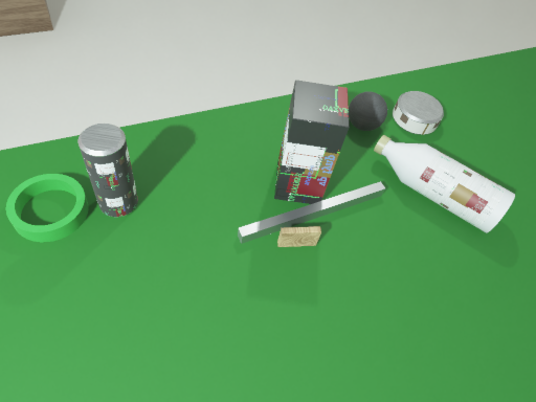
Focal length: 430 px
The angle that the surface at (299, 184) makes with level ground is 90°.
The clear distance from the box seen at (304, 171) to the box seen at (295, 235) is 0.06 m.
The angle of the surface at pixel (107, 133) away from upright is 90°.
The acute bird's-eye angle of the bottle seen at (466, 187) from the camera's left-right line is 37°.
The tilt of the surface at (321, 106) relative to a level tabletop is 0°.
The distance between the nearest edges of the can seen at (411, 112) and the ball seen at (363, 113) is 0.03 m.
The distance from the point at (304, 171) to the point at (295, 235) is 0.09 m.
